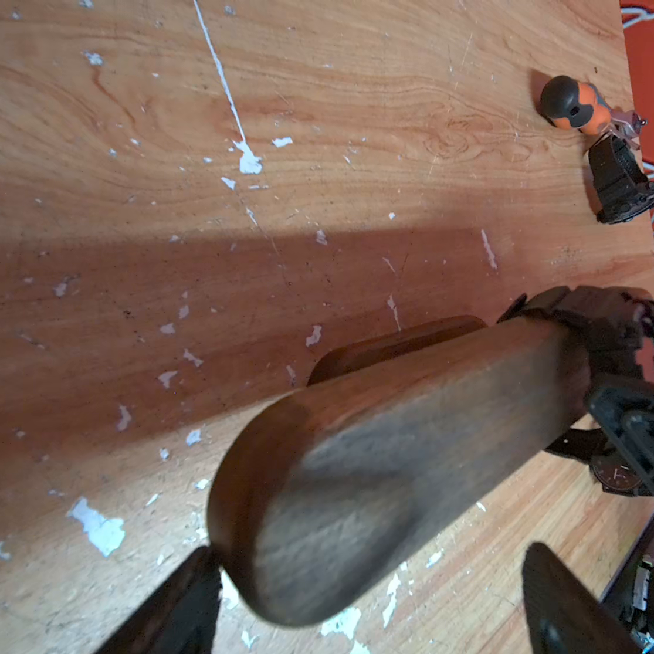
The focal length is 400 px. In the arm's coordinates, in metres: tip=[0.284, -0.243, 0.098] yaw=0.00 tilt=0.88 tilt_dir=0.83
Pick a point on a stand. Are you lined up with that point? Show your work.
Stand: pixel (406, 438)
Where the gripper would land if lowered vertically: (368, 563)
Gap right in the image: about 0.007 m
Gap up in the image: about 0.028 m
Image right, in the arm's axes = (cos(yaw), sin(yaw)) = (cos(0.00), sin(0.00)) = (1.000, 0.000)
Image up, in the arm's axes = (-sin(yaw), cos(yaw)) = (0.000, 1.000)
Move = gap right * image right + gap up * image up = 0.007 * (1.000, 0.000) + 0.028 * (0.000, 1.000) = (0.007, 0.028) m
Goal = tip + move = (0.284, -0.243) + (0.007, 0.028) = (0.291, -0.215) m
Length of the move = sqrt(0.007^2 + 0.028^2) = 0.029 m
Lined up (within 0.02 m)? 0.029 >= 0.02, so no
